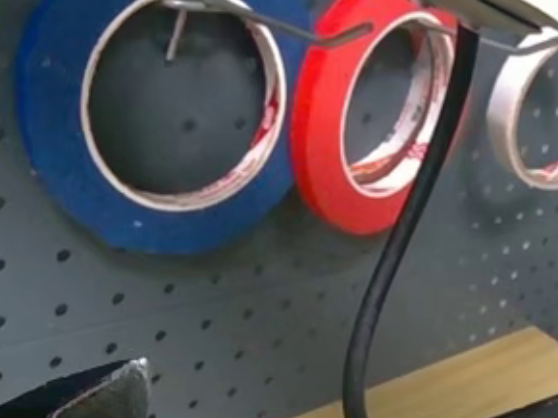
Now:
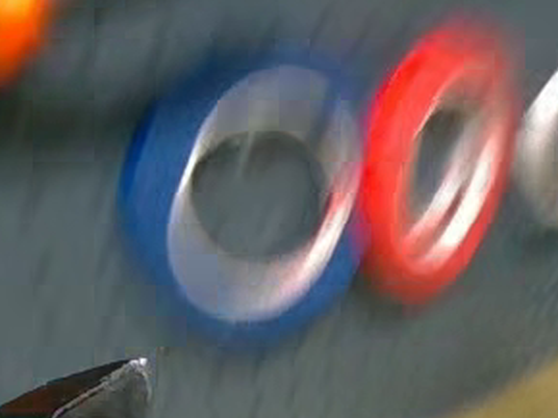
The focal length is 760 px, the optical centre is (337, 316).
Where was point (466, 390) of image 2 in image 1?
[403, 351]
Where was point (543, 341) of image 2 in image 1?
[491, 313]
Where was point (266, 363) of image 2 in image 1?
[181, 287]
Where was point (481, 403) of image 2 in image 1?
[419, 369]
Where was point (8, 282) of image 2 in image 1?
out of view
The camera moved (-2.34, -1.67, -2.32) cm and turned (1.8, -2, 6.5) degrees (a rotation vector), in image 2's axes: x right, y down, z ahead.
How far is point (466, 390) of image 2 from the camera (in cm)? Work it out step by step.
In image 1: (403, 351)
Lens distortion: small
Corrected for the turn = (403, 351) rotated by (-1.8, 2, -6.5) degrees = (435, 366)
Parallax in x = 435 − 466 = -31 px
Pixels from centre = 435 − 337 = 98 px
Depth = (focal length × move right − pixels from centre × move ahead) / parallax = (760 × (-2.34) − 98 × (-2.32)) / (-31) = (-1778.4 − (-227.36)) / (-31) = -1551.04 / (-31) = 50.0 cm
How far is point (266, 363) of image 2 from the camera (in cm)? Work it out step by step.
In image 1: (181, 287)
Lens distortion: small
Corrected for the turn = (181, 287) rotated by (-1.8, 2, -6.5) degrees = (208, 327)
Parallax in x = 208 − 266 = -58 px
Pixels from centre = 208 − 337 = -129 px
Depth = (focal length × move right − pixels from centre × move ahead) / parallax = (760 × (-2.34) − (-129) × (-2.32)) / (-58) = (-1778.4 − 299.28) / (-58) = -2077.68 / (-58) = 35.8 cm
